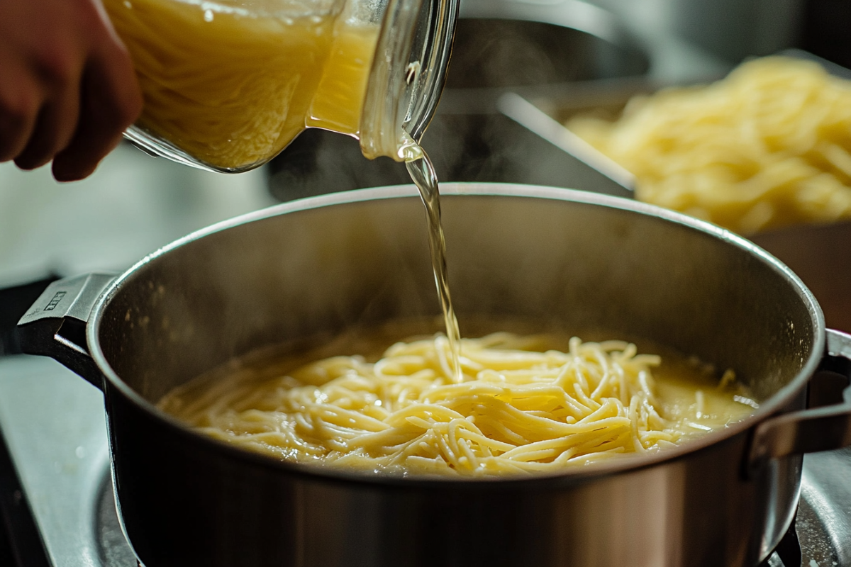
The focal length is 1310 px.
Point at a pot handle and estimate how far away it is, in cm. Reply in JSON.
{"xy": [64, 323], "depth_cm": 44.7}
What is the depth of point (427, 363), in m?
0.597
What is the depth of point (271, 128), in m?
0.459
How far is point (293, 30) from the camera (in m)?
0.434
